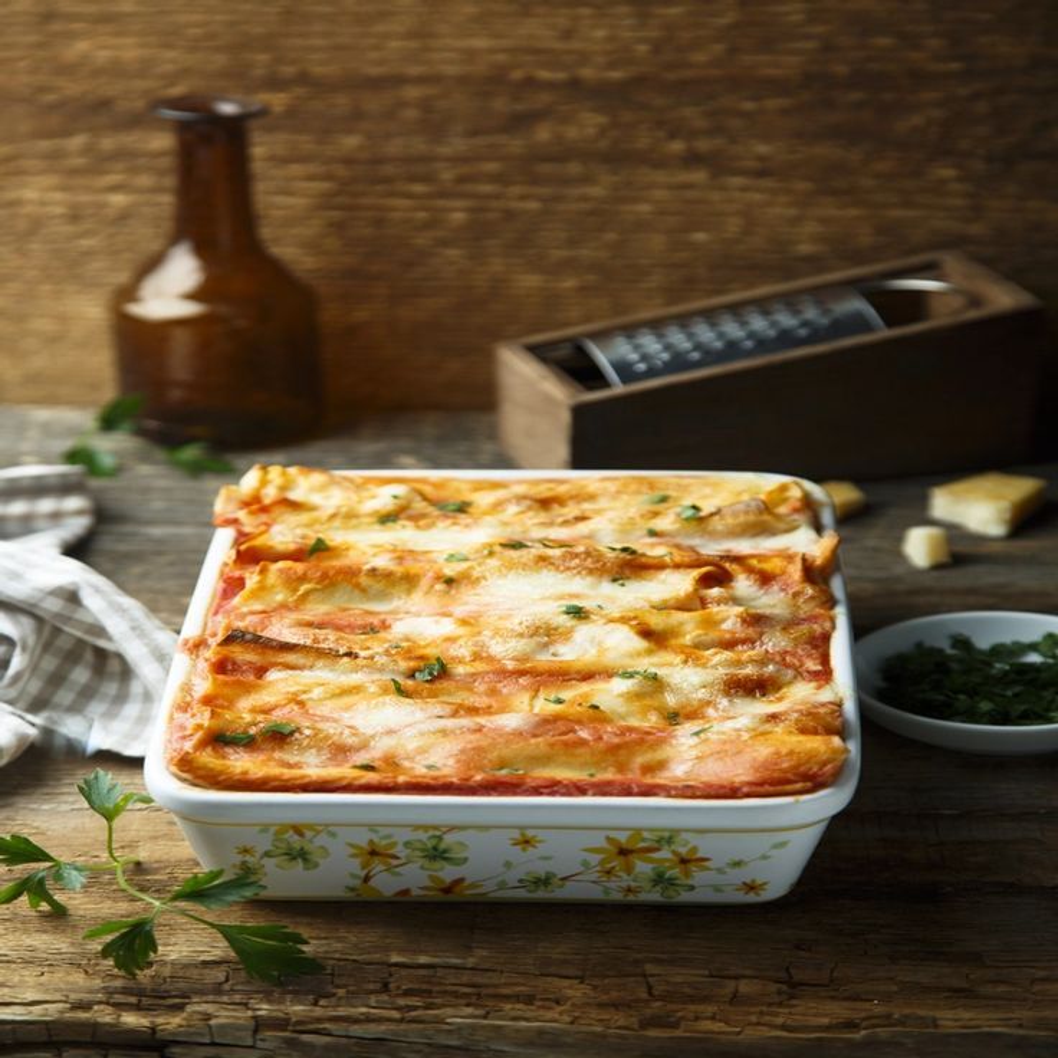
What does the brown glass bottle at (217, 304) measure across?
About 9.0 cm.
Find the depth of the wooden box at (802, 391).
About 114.9 cm.
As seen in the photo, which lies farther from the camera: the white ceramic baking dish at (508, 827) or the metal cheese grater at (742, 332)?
The metal cheese grater.
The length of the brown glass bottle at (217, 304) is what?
About 15.8 cm.
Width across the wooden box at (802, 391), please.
About 8.5 cm.
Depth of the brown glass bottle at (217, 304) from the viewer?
About 117.6 cm.
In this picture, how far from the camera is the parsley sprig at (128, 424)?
About 122.9 cm.
